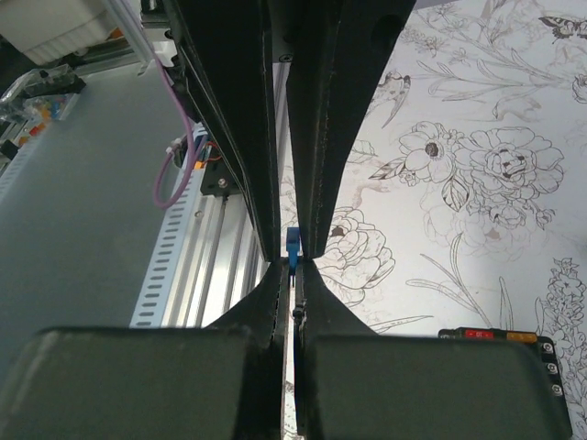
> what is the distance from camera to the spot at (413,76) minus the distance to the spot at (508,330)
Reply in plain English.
215 millimeters farther.
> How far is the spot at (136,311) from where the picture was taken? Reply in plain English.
I'd say 406 millimeters.
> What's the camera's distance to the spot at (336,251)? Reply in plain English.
The spot at (336,251) sits about 386 millimeters away.
